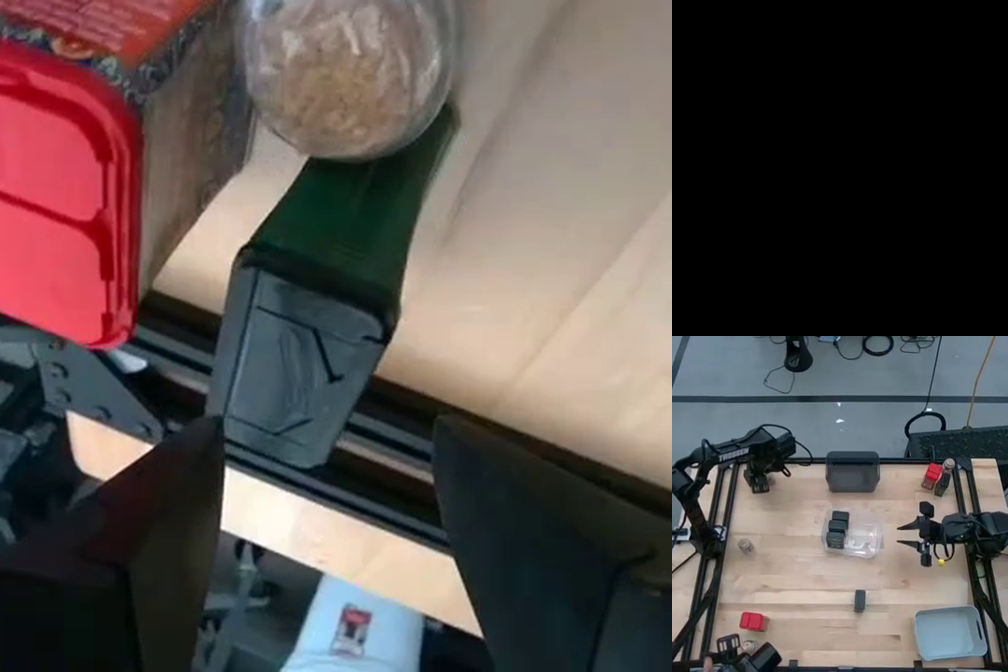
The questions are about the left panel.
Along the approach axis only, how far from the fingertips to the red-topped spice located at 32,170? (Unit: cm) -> Close to 0.8 centimetres.
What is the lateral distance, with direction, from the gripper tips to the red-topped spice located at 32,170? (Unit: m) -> That's 0.051 metres left.
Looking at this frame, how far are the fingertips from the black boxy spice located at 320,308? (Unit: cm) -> roughly 2.6 centimetres
